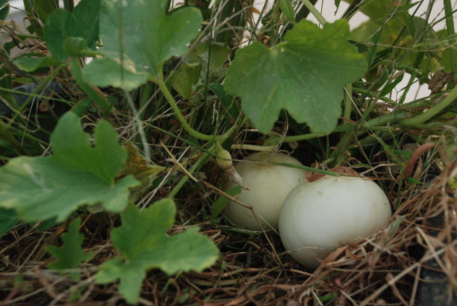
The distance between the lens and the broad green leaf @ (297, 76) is 552 millimetres.
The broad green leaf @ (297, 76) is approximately 111 millimetres in width.
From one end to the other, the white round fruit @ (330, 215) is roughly 94 millimetres.
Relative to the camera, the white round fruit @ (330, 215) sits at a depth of 562 millimetres.
